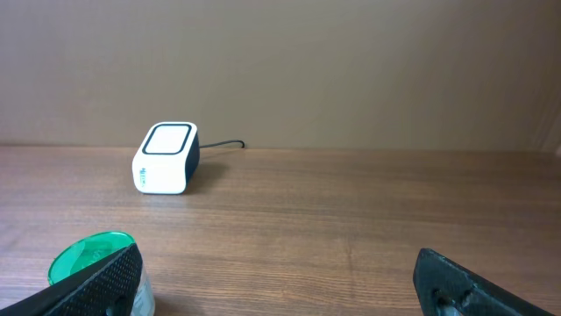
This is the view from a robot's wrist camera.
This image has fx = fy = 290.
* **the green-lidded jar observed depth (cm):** 25.1
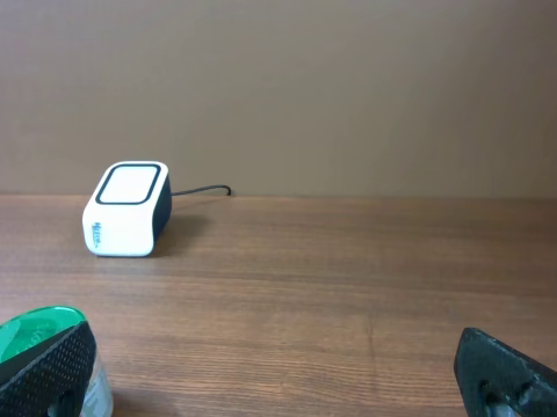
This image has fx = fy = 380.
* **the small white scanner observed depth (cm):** 47.1
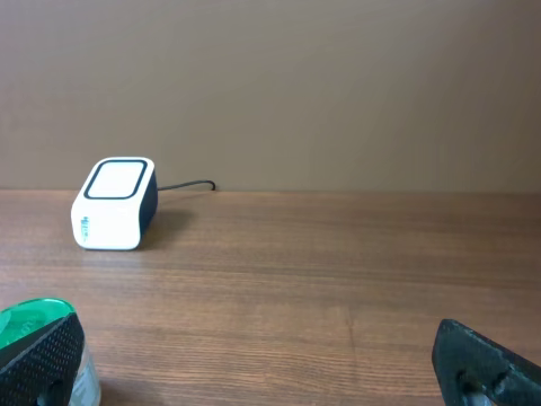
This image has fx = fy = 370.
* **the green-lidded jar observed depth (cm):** 25.0
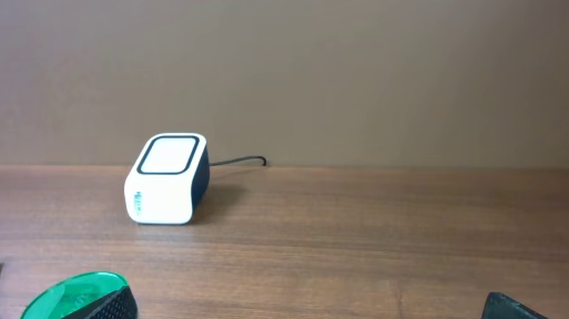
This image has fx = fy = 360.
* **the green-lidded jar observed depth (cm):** 25.0
